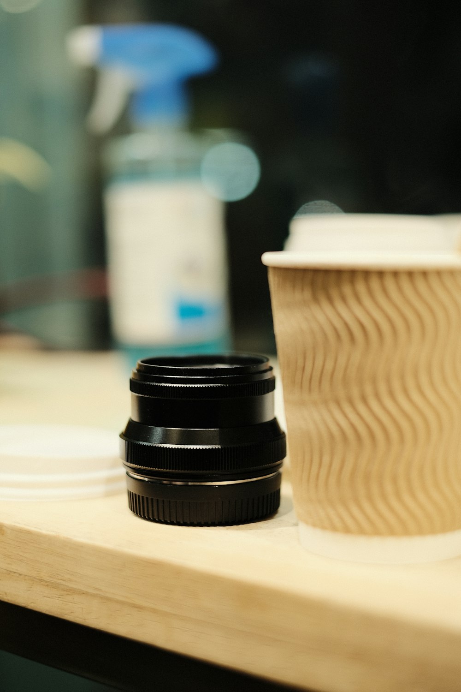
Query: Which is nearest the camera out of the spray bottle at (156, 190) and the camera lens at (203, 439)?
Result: The camera lens
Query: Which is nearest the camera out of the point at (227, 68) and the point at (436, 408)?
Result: The point at (436, 408)
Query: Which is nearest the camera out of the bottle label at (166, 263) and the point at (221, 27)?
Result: The bottle label at (166, 263)
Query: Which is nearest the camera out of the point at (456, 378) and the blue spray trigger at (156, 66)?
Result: The point at (456, 378)
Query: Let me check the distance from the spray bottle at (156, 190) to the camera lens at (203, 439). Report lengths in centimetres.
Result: 24.4 centimeters
